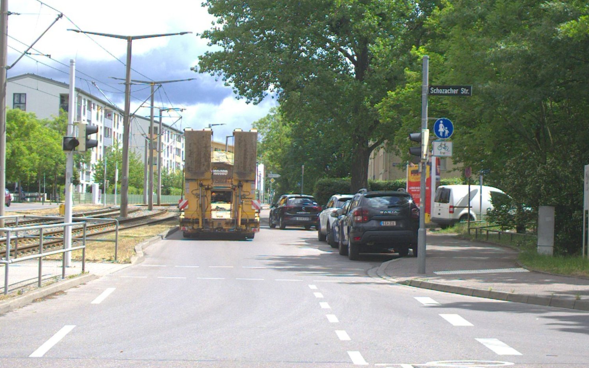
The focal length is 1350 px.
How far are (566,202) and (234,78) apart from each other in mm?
38757

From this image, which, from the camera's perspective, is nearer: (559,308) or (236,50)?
(559,308)

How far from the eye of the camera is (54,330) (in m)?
14.7

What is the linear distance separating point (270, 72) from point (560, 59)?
36.5 metres

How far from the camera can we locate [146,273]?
25777mm

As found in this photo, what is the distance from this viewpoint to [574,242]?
1154 inches

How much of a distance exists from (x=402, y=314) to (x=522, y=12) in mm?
13728

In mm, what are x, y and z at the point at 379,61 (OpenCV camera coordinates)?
(4314, -6224, 69126)

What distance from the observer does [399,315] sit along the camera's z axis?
17.5 m

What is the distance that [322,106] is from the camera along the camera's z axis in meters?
68.2

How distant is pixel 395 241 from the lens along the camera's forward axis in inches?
1276

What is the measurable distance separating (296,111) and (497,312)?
46.8 meters

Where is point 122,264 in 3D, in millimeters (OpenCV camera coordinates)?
(-3551, 1653, 27850)

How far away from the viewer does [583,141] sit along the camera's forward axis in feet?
98.4

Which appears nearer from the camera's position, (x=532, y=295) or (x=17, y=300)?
(x=17, y=300)

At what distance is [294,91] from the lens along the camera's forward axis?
64.0 m

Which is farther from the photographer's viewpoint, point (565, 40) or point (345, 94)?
point (345, 94)

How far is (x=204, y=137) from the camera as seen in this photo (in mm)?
42110

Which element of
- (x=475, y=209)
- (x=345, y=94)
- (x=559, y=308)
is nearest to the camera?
(x=559, y=308)

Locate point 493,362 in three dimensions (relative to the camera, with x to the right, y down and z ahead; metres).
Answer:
(1.88, 1.68, 12.79)

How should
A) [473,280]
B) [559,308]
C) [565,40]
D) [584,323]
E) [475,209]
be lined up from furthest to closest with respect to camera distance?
[475,209] → [565,40] → [473,280] → [559,308] → [584,323]

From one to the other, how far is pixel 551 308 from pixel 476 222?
34216 millimetres

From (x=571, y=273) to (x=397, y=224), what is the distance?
775cm
